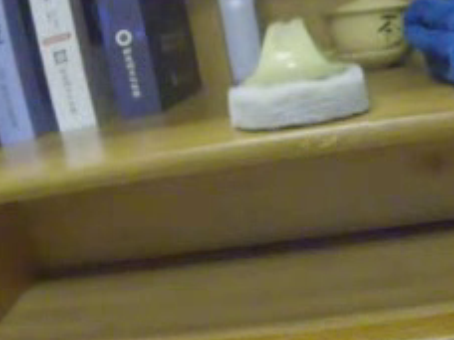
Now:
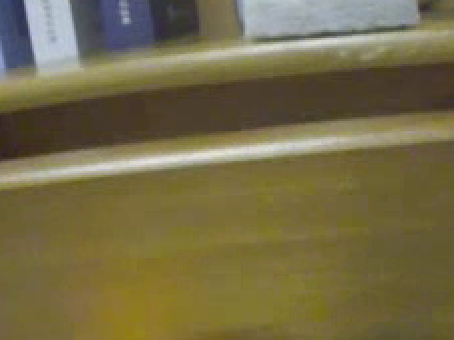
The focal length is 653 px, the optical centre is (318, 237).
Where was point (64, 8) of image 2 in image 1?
[81, 84]
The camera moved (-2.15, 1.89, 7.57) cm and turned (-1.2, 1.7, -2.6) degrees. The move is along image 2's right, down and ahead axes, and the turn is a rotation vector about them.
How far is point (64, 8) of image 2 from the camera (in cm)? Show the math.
In image 1: (81, 84)
Lens distortion: too large to triangulate
Estimated depth ≈ 39.4 cm
